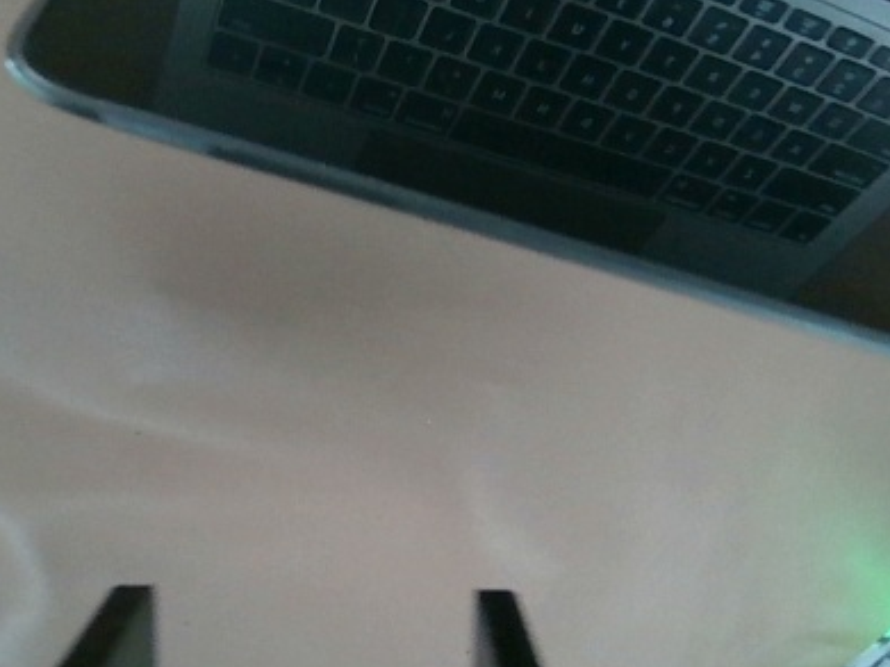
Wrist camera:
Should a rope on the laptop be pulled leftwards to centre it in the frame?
yes

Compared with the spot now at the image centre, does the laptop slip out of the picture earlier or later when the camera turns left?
earlier

